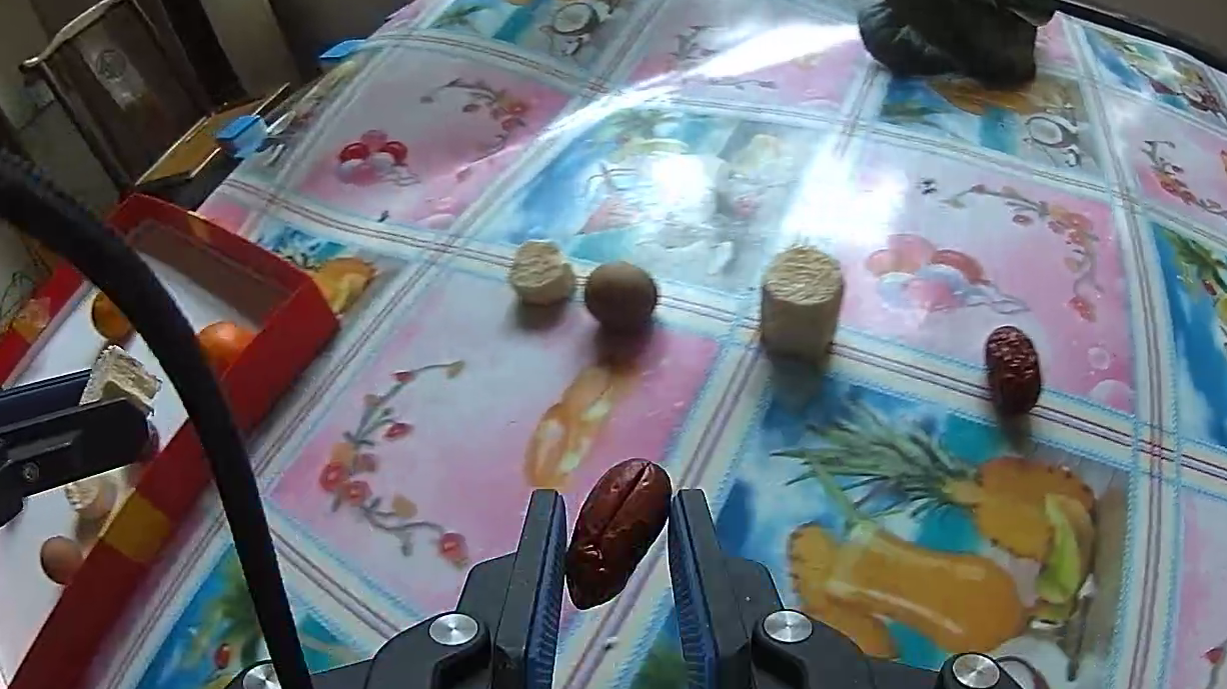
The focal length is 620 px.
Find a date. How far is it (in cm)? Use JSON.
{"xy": [626, 509], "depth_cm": 11.7}
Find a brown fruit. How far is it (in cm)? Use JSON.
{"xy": [620, 292], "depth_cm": 20.8}
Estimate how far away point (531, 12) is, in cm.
36.2
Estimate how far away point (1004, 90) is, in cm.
28.7
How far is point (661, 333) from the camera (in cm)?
21.6
